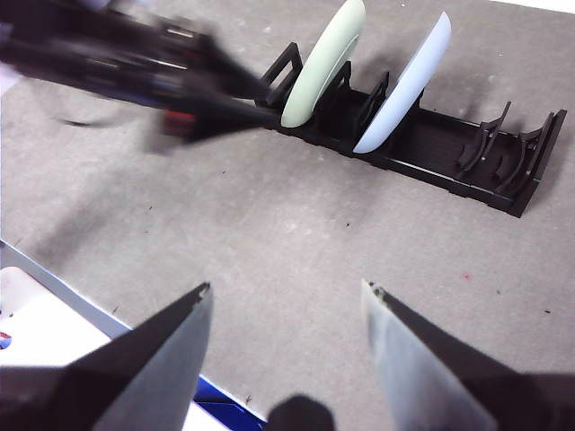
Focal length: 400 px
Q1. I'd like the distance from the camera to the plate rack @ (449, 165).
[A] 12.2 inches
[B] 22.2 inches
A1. B

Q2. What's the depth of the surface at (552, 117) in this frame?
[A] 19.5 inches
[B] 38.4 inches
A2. A

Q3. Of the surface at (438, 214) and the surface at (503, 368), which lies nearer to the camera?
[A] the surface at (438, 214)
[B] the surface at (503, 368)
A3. B

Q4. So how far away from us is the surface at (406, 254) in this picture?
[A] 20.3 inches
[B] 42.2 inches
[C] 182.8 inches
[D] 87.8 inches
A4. A

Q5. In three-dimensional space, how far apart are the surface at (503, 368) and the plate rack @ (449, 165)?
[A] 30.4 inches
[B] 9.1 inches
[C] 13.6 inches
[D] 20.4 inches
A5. D

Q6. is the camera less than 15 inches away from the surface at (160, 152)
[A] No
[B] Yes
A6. A

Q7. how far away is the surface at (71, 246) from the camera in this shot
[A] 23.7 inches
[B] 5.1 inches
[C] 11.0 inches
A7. A

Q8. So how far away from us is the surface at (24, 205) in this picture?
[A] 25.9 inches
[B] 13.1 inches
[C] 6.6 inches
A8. A

